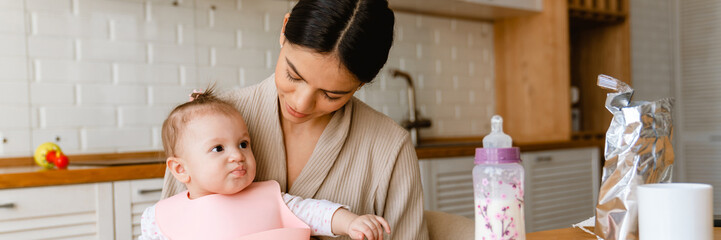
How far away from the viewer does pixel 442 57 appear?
3.80 meters

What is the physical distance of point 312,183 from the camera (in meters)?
1.51

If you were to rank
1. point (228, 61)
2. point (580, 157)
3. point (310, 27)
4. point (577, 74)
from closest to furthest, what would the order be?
point (310, 27)
point (228, 61)
point (580, 157)
point (577, 74)

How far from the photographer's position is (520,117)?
3928mm

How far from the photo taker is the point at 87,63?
8.44ft

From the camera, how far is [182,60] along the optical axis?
110 inches

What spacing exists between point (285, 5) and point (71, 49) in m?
1.08

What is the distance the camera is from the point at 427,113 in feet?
12.1

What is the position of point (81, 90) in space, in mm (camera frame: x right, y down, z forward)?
(-1226, -130, 2561)

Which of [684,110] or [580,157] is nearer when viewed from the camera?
[580,157]

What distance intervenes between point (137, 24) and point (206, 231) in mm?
1615

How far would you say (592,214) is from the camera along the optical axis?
377cm

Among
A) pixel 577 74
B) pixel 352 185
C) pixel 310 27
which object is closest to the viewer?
pixel 310 27

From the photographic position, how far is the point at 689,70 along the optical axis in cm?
455

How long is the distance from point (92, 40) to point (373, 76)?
5.78 feet

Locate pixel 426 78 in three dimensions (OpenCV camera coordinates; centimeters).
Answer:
(42, -26, 371)

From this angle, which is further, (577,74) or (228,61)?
(577,74)

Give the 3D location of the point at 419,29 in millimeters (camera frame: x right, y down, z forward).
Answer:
(372, -571, 3676)

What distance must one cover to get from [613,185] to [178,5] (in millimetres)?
2296

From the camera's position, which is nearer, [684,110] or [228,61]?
[228,61]

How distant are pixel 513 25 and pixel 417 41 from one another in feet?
2.41

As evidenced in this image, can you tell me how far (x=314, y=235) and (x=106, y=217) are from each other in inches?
42.5

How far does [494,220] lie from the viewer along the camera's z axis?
3.23ft
